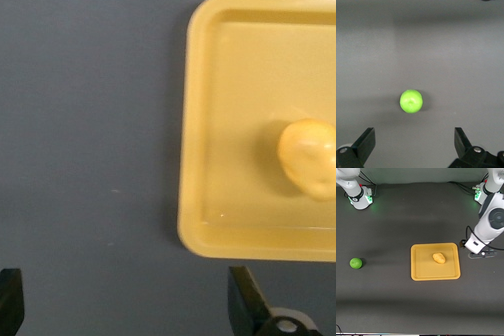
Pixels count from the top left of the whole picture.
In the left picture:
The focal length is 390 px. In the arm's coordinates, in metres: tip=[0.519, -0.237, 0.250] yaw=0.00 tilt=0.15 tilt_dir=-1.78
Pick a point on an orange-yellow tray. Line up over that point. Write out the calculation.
Orange-yellow tray: at (192, 135)
Going straight down, the gripper lands at: (149, 151)
Error right in the picture ~ 0.043 m
Error up in the picture ~ 0.023 m
Picture right, in the arm's axes = (cos(yaw), sin(yaw)) = (cos(0.00), sin(0.00)) = (1.000, 0.000)
Picture up, in the arm's axes = (-sin(yaw), cos(yaw)) = (0.000, 1.000)
Move = error right * picture right + error up * picture up = 0.043 * (1.000, 0.000) + 0.023 * (0.000, 1.000) = (0.043, 0.023) m
Target = tip + move = (0.519, -0.237) + (0.043, 0.023) = (0.562, -0.214) m
Length of the move = sqrt(0.043**2 + 0.023**2) = 0.049 m
Already lined up (within 0.02 m)? 0.049 >= 0.02, so no
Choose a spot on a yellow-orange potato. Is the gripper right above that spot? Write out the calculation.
Yellow-orange potato: at (320, 159)
Going straight down, the gripper lands at: (149, 151)
Error right in the picture ~ 0.158 m
Error up in the picture ~ 0.005 m, after correcting for the viewing angle (in raw pixels, the point is below the landing spot)
Picture right, in the arm's axes = (cos(yaw), sin(yaw)) = (cos(0.00), sin(0.00)) = (1.000, 0.000)
Picture up, in the arm's axes = (-sin(yaw), cos(yaw)) = (0.000, 1.000)
Move = error right * picture right + error up * picture up = 0.158 * (1.000, 0.000) + 0.005 * (0.000, 1.000) = (0.158, 0.005) m
Target = tip + move = (0.519, -0.237) + (0.158, 0.005) = (0.677, -0.232) m
Length of the move = sqrt(0.158**2 + 0.005**2) = 0.158 m
Lined up (within 0.02 m)? 0.158 >= 0.02, so no
